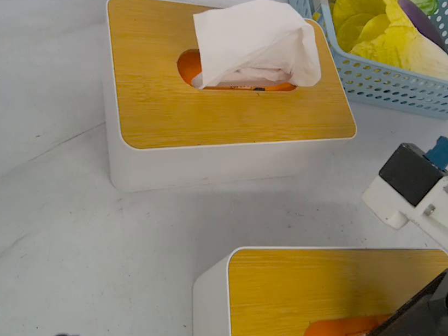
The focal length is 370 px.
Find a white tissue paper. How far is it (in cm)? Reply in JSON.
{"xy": [255, 37], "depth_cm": 26.0}
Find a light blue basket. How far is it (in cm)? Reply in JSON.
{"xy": [379, 85], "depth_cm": 45.5}
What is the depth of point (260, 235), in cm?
36.1
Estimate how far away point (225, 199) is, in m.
0.362
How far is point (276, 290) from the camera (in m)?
0.245
